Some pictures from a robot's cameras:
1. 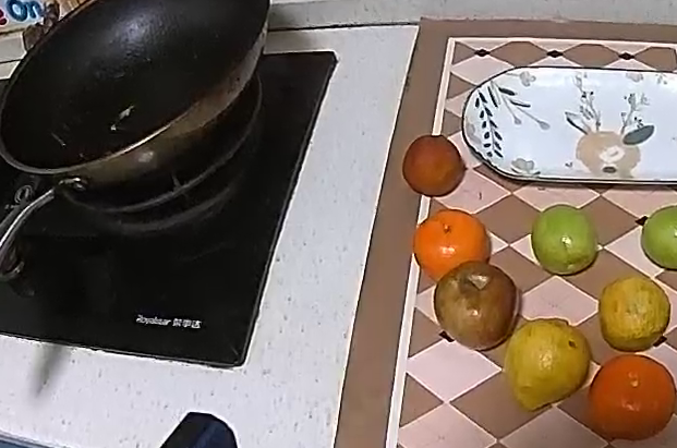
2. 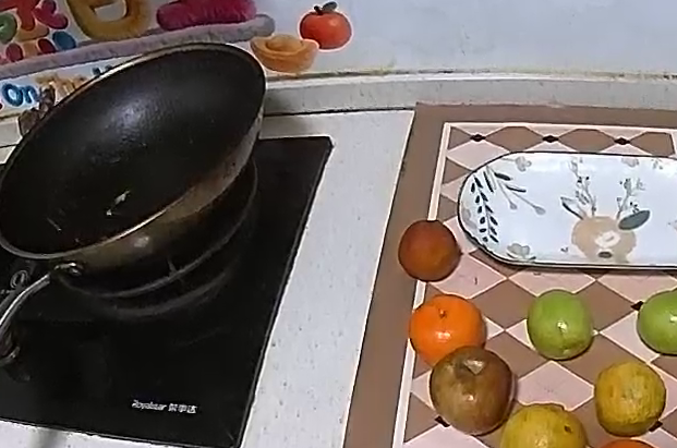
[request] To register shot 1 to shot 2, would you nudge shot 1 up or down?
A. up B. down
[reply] B
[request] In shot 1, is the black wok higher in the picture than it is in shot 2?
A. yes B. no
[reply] A
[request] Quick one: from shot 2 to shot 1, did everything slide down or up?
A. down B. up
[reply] B
